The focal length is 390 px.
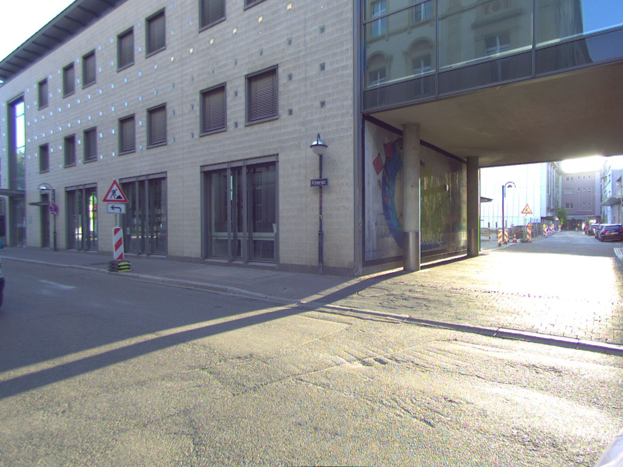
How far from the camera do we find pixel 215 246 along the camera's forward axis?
14578 mm

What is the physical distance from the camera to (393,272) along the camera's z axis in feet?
34.4

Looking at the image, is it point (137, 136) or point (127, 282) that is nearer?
point (127, 282)

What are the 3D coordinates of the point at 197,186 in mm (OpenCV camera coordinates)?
(-4093, -1619, 14196)

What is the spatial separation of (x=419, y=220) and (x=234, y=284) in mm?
6780

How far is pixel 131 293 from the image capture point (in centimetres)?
881

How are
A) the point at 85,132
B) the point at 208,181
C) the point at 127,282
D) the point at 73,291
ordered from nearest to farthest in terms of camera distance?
1. the point at 73,291
2. the point at 127,282
3. the point at 208,181
4. the point at 85,132

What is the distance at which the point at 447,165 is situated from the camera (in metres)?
15.5

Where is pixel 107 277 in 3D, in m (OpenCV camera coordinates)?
(-6.10, 1.27, 11.95)

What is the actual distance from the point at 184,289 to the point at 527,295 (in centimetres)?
759

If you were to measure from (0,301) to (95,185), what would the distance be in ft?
44.1

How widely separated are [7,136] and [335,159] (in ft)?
90.4

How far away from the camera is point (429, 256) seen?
546 inches

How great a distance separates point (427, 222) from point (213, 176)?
28.4ft

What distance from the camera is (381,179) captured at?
10950 mm

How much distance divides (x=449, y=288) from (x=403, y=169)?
4.87 meters

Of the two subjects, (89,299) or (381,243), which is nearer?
(89,299)

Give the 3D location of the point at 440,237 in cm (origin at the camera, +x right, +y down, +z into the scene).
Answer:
(503, 16, 1476)

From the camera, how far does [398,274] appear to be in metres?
10.1

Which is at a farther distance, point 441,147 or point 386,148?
point 441,147

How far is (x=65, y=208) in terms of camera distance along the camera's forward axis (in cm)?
2158

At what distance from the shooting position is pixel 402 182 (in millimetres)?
12004

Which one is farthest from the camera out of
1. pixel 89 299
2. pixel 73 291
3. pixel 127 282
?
pixel 127 282
